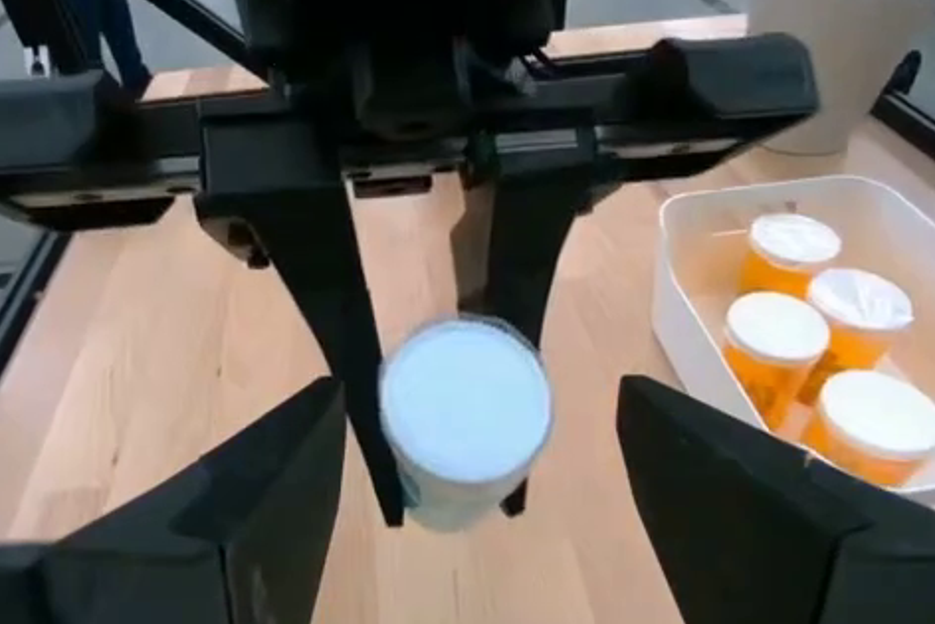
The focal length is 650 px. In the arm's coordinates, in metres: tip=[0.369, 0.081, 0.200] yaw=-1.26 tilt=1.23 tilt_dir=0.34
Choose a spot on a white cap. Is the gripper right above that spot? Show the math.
White cap: at (882, 415)
Going straight down, the gripper lands at: (498, 400)
Error right in the image ≈ 0.161 m
Error up in the image ≈ 0.097 m (measured parallel to the ground, though from here the point appears below the landing spot)
Image right, in the arm's axes = (cos(yaw), sin(yaw)) = (cos(-1.26), sin(-1.26)) = (0.306, -0.952)
Image up, in the arm's axes = (-sin(yaw), cos(yaw)) = (0.952, 0.306)
Move = error right × image right + error up × image up = 0.161 × (0.306, -0.952) + 0.097 × (0.952, 0.306) = (0.142, -0.124) m
Goal = tip + move = (0.369, 0.081) + (0.142, -0.124) = (0.511, -0.043) m
Distance to move = √(0.142² + (-0.124)²) = 0.189 m
Lined up (within 0.02 m)? 0.189 ≥ 0.02, so no
